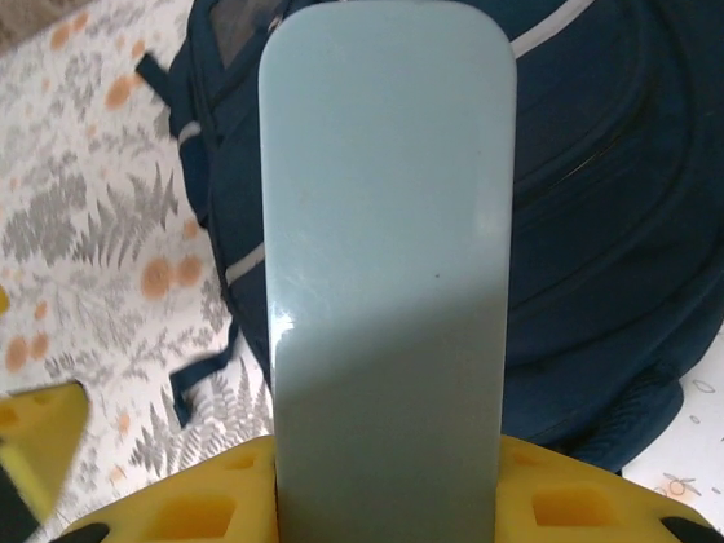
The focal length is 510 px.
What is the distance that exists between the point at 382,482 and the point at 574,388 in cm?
17.0

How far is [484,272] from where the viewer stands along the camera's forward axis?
66mm

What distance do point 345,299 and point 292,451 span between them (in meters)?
0.023

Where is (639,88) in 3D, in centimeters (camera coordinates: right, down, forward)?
(9.9, -6.5, 17.5)

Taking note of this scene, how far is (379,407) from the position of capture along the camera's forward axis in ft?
0.224

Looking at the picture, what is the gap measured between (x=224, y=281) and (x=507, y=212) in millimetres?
241

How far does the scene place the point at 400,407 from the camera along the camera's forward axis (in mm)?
68

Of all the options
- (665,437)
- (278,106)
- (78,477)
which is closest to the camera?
(278,106)

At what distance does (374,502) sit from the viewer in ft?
0.230

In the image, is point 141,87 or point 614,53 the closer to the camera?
point 614,53

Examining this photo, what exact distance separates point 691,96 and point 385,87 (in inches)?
6.80

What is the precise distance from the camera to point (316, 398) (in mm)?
68

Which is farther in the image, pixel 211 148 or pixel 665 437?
pixel 211 148

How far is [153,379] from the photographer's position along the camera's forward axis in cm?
44.4

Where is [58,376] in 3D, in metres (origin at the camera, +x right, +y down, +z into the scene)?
(-0.302, 0.105, 0.508)

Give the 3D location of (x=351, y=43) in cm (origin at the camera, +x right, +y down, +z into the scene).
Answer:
(-0.1, -2.9, 6.3)

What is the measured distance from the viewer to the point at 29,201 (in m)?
0.604

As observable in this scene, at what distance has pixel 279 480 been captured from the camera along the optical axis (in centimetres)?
7.2

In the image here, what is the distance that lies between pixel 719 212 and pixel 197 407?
0.378 m

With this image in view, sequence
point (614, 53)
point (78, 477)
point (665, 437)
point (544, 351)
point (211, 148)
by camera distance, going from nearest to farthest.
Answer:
point (614, 53)
point (544, 351)
point (665, 437)
point (211, 148)
point (78, 477)

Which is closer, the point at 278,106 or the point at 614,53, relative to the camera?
the point at 278,106

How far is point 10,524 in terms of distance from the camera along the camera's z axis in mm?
148
